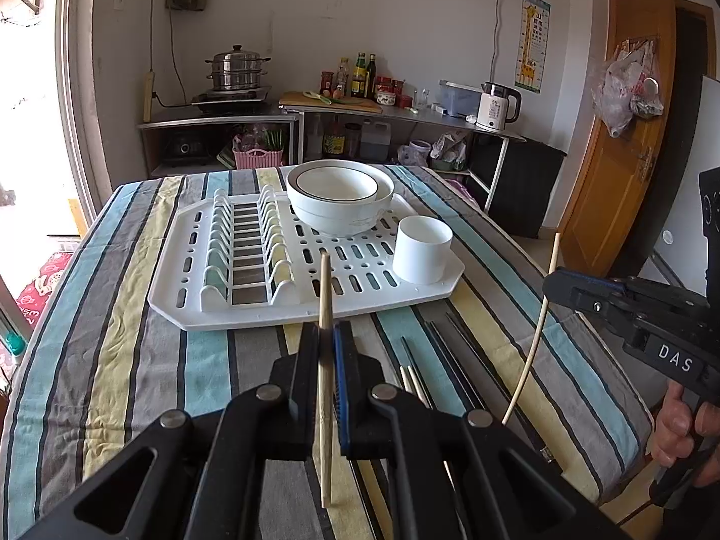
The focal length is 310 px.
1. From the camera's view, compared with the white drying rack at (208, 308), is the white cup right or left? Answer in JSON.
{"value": "right"}
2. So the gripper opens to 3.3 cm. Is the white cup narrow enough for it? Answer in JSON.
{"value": false}
